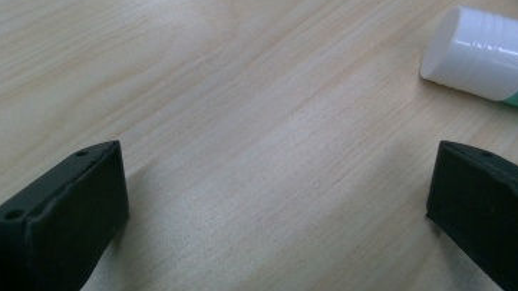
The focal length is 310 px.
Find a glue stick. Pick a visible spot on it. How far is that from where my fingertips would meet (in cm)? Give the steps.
Where the fingertips would meet: at (272, 152), depth ~ 11.4 cm
Glue stick: at (487, 55), depth ~ 9.8 cm
Ahead = object depth - fingertip depth = 9.8 - 11.4 = -1.6 cm
Right of the fingertips ~ 6.7 cm
Down from the fingertips ~ -3.2 cm
Total distance = sqrt(ahead**2 + right**2 + down**2) = sqrt((-1.6)**2 + 6.7**2 + (-3.2)**2) = 7.6 cm
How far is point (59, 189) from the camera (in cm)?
6.1
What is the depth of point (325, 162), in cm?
10.6
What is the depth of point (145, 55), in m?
0.126
